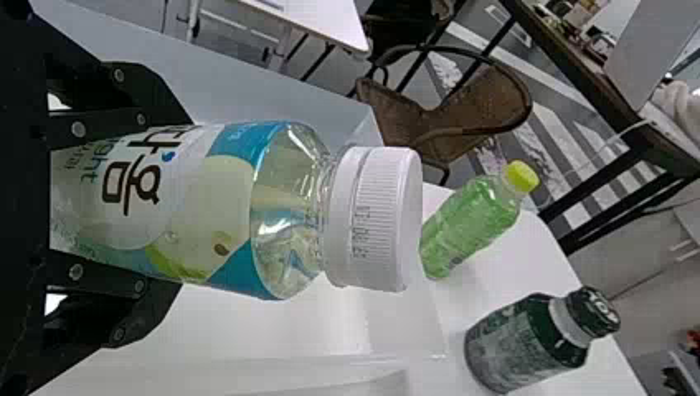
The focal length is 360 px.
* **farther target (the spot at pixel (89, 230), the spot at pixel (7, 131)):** the spot at pixel (89, 230)
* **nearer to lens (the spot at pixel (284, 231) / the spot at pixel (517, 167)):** the spot at pixel (284, 231)
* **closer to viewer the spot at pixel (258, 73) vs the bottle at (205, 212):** the bottle at (205, 212)
